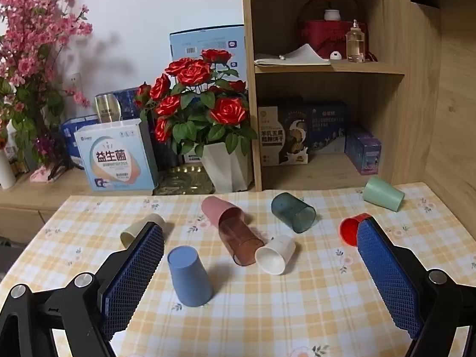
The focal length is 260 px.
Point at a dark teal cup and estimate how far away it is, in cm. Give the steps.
Location: (293, 212)
Edges: (274, 196), (311, 226)
Span in the image = sqrt((311 - 274)^2 + (226 - 196)^2) = 48 px
Real span ≈ 11.3 cm
Distance = focal length * real span / span in the image = 260 * 11.3 / 48 = 61.2 cm
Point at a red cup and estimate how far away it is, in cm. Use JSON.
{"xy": [350, 229], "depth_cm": 54.7}
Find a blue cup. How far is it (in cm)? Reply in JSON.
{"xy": [189, 275], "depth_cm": 38.5}
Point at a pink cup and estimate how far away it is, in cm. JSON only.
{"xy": [220, 208], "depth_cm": 58.0}
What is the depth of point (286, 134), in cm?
90.2
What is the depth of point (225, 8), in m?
0.858
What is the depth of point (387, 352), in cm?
29.0
